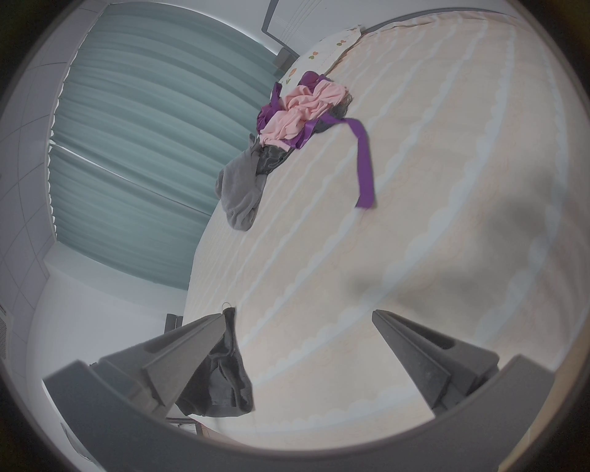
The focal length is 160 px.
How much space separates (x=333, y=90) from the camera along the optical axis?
0.257m

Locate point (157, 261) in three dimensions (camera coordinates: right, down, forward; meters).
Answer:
(-1.946, 0.358, 1.809)

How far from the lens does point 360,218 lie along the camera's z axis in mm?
158

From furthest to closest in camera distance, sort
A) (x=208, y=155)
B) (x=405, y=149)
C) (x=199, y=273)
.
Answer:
(x=208, y=155) → (x=199, y=273) → (x=405, y=149)

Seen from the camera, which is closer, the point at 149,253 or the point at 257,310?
the point at 257,310

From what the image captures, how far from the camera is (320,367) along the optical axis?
0.129 meters

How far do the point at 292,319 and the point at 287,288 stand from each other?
0.138 feet

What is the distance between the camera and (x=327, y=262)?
173 millimetres

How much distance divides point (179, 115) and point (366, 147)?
5.362ft

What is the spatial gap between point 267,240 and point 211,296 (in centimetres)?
35.5

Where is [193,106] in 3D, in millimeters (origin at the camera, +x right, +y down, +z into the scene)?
(-861, -1106, 974)

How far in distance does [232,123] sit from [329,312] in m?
1.614

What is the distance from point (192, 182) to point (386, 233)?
5.762ft

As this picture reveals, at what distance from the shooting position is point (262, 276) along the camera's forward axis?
0.272 m

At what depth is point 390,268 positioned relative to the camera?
11.9 centimetres

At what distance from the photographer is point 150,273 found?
1.885 m

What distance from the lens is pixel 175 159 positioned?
3.910 feet

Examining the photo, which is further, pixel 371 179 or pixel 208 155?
pixel 208 155

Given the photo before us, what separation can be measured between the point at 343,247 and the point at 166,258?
8.187 ft

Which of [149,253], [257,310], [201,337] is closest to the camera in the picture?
[201,337]

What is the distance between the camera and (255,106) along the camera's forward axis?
45.56 inches

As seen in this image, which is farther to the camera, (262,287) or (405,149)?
(262,287)

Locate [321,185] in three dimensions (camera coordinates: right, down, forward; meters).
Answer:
(0.040, -0.075, 0.229)
